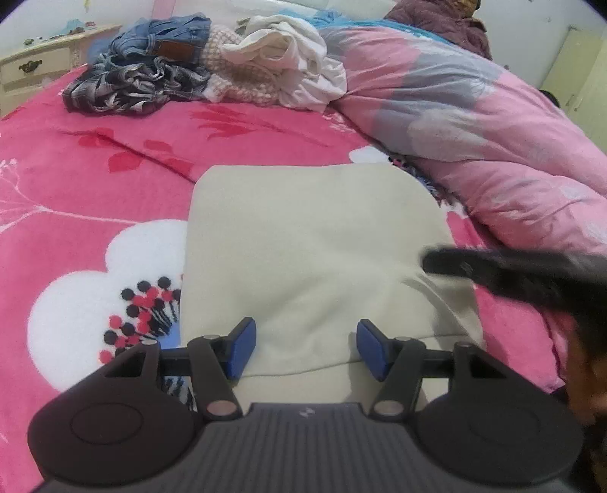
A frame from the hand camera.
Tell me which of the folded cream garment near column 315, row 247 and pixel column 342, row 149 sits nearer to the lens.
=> The folded cream garment near column 315, row 247
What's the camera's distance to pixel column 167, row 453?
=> 4cm
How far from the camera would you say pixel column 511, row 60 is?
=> 101cm
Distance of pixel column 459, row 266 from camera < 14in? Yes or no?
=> Yes
